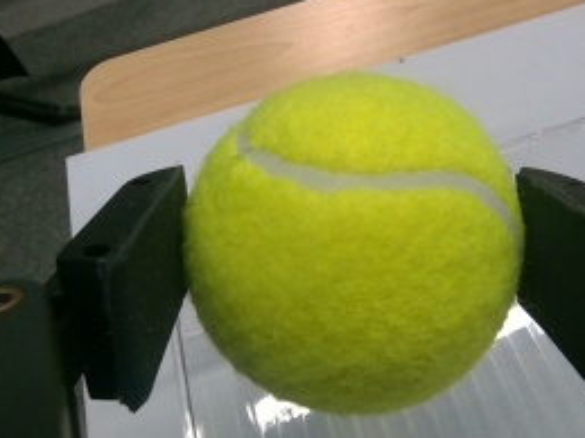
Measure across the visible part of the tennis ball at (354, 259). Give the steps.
Real span: about 5.4 cm
Opposite edges: (354, 75), (354, 412)
Apparent span = 412 - 75 = 337 px
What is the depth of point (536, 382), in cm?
19.3
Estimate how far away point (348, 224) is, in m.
0.064
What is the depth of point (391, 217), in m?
0.064
